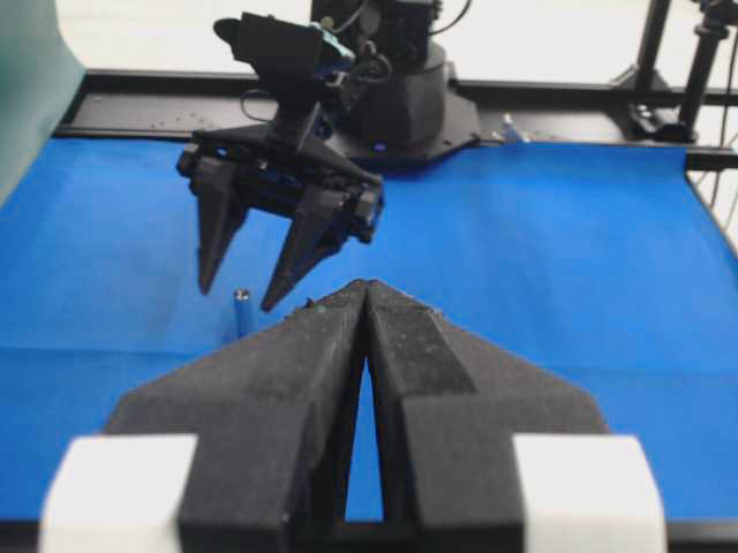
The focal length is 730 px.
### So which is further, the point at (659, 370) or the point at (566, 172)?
the point at (566, 172)

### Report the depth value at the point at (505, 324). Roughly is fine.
approximately 55 cm

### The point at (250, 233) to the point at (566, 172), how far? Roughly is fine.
approximately 33 cm

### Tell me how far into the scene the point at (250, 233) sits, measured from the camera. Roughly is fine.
approximately 65 cm

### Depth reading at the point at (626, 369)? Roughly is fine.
approximately 52 cm

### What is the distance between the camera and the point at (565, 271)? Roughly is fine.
approximately 61 cm

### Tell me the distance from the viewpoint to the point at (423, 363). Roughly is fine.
approximately 8 cm

